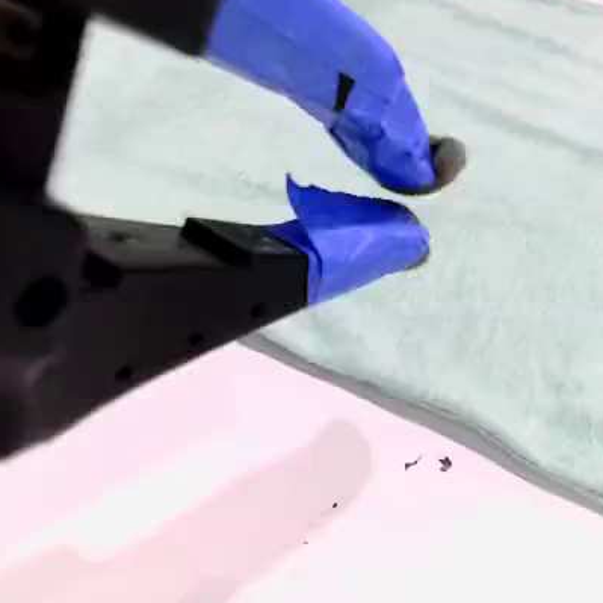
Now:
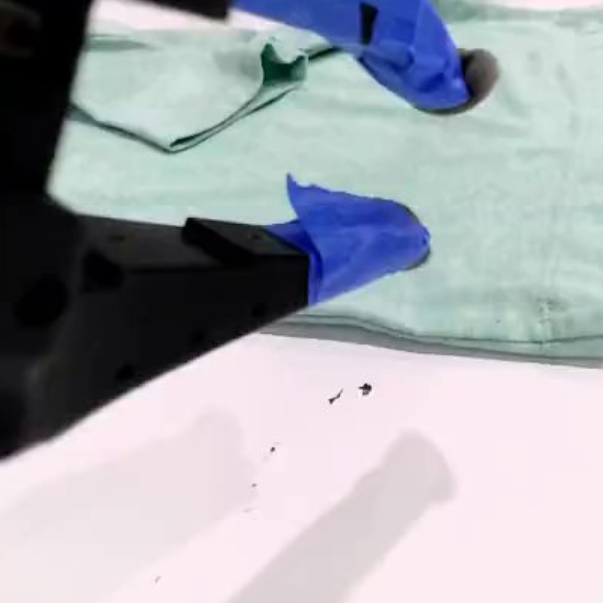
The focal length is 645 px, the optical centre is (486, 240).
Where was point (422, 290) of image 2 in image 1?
[554, 401]
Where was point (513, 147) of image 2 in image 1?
out of view
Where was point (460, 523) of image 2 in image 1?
out of view
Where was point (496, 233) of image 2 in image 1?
out of view
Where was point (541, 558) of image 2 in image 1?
out of view
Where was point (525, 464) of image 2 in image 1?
out of view
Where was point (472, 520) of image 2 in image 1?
out of view
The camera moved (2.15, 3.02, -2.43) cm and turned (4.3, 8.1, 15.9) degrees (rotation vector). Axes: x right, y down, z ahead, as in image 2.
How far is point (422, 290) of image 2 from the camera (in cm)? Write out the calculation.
In image 1: (554, 401)
Lens distortion: too large to triangulate
Depth: about 15.8 cm
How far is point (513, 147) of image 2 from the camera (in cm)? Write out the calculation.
In image 1: out of view, so can't triangulate
Depth: about 21.2 cm
